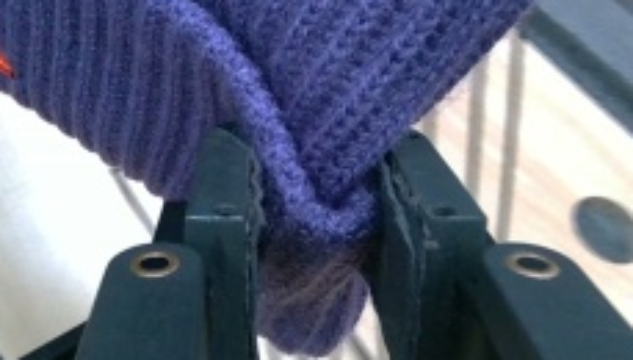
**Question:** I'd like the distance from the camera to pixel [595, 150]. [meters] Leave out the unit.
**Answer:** 0.458

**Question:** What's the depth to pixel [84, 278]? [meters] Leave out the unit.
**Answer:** 0.330

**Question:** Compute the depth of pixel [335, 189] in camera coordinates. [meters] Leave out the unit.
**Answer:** 0.082

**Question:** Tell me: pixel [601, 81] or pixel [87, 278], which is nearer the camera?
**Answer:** pixel [87, 278]

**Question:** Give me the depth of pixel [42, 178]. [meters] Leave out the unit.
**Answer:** 0.353

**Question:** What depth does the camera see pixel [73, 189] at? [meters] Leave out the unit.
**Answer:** 0.354

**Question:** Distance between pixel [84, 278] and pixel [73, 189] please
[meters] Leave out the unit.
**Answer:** 0.057

